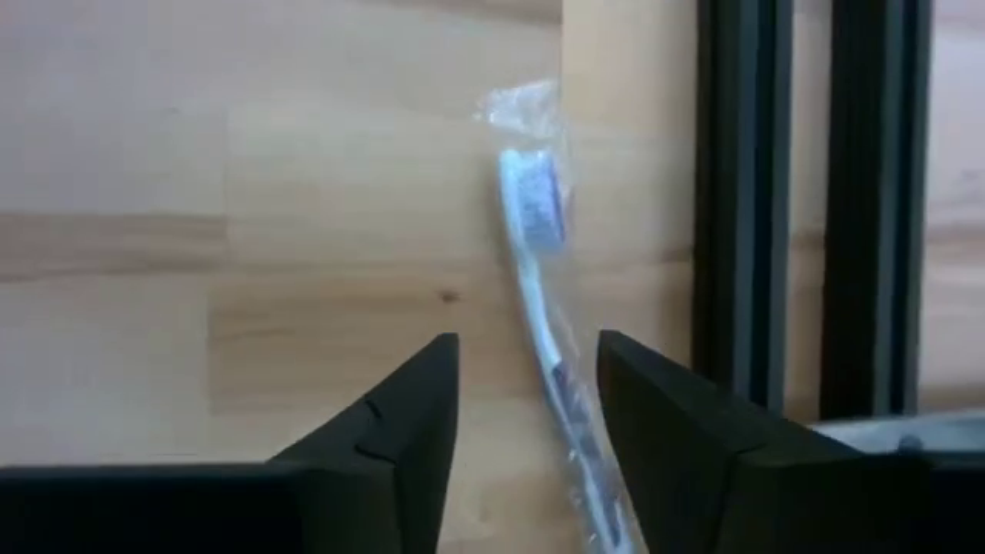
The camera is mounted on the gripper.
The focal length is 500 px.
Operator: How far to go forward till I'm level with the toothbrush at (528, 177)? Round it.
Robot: 6 cm.
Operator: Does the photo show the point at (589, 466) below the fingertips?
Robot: Yes.
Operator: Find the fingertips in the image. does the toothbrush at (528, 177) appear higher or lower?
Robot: Higher.
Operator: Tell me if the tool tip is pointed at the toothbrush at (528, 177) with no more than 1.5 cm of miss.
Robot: No.
